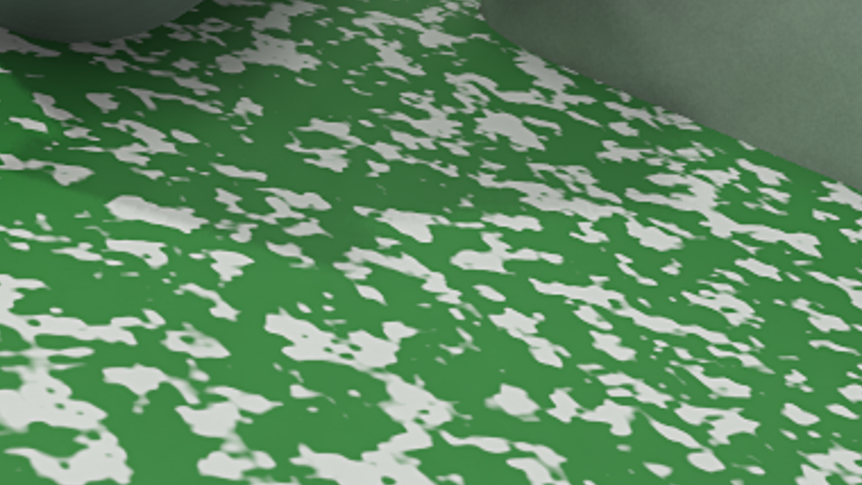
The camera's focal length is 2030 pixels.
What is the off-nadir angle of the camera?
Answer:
67°
